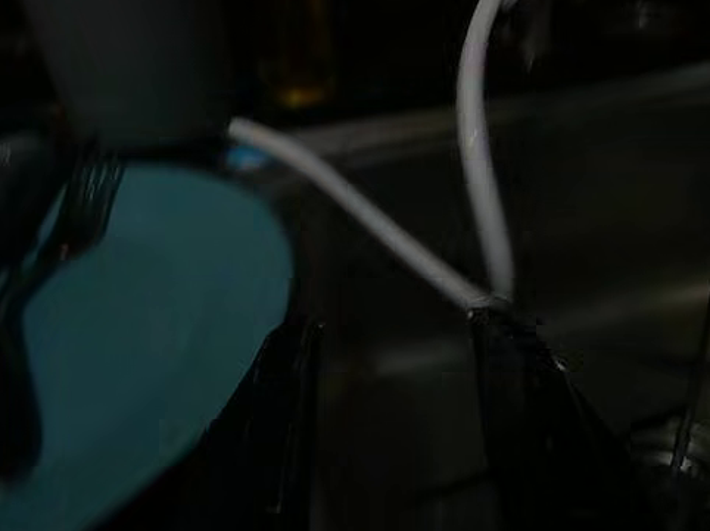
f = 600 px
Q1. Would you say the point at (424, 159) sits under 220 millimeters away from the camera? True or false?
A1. False.

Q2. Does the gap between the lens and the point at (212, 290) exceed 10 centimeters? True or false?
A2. True.

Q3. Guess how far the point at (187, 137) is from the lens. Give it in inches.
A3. 14.6 inches.

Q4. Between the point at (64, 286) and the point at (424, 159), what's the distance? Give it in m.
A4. 0.254 meters.

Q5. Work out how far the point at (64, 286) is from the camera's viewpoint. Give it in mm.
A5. 235 millimeters.

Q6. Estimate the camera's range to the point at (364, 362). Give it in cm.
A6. 47.2 centimeters.

